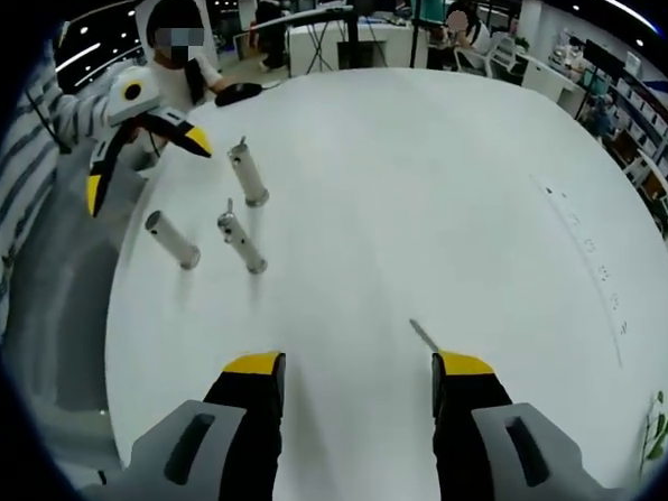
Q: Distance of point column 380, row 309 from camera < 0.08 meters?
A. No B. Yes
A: A.
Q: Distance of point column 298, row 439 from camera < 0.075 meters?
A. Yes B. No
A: B.
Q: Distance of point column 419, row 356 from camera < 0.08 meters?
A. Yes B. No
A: B.
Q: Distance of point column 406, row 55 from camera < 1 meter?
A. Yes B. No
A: B.
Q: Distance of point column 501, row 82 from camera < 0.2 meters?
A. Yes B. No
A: B.
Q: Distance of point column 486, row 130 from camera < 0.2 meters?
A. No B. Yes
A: A.
